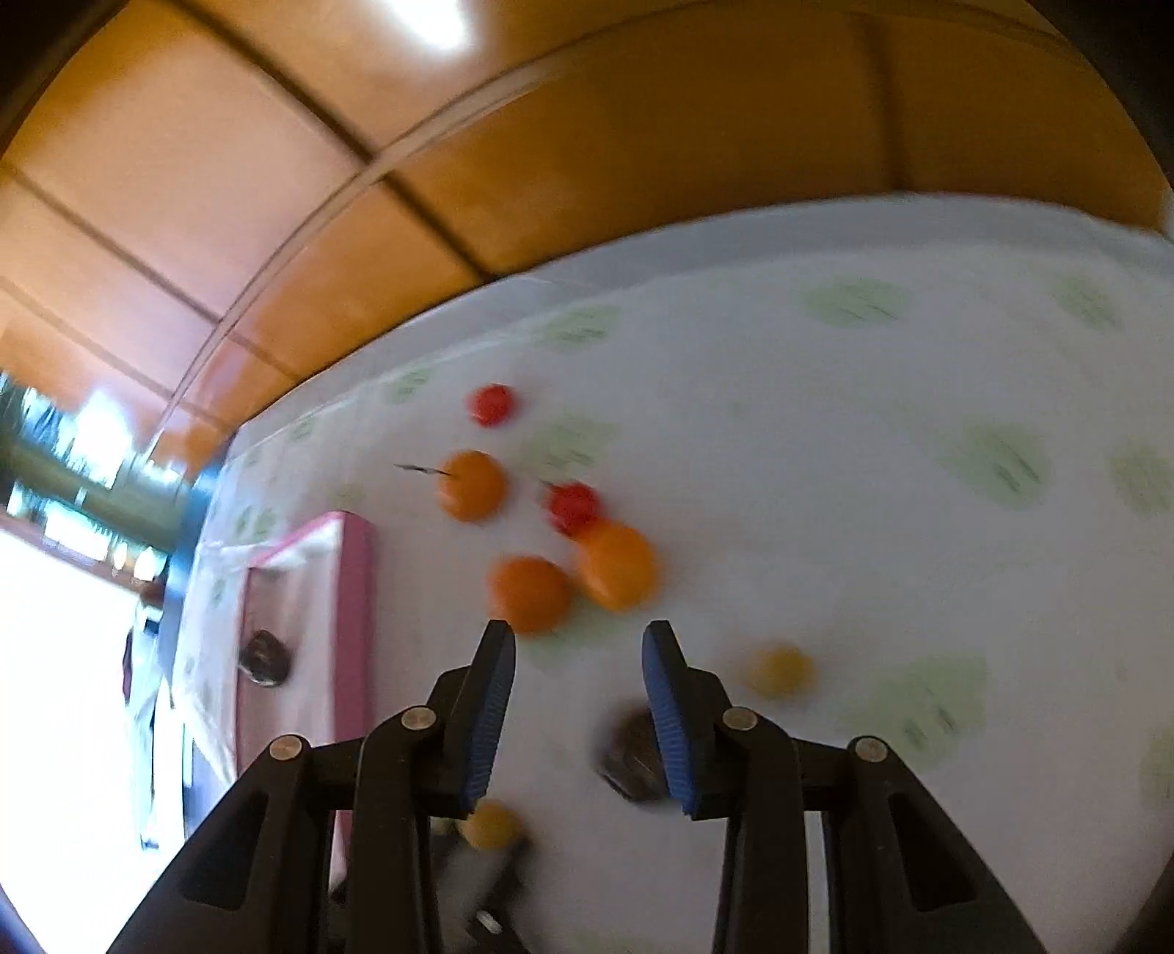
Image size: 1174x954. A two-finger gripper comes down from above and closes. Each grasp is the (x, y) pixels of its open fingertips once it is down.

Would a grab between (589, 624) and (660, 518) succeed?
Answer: Yes

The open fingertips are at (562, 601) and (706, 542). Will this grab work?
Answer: No

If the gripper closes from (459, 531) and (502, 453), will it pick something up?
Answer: Yes

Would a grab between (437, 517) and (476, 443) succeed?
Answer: No

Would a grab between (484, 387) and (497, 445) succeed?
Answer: Yes

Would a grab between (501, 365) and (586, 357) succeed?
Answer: No

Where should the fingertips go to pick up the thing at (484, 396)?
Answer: [[461, 409], [542, 402]]

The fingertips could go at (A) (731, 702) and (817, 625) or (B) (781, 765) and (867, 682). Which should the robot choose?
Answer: A

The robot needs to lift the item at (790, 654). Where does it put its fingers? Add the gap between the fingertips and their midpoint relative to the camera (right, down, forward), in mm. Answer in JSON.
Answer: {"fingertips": [[750, 720], [812, 626]], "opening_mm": 44, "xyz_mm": [78, 62, 153]}

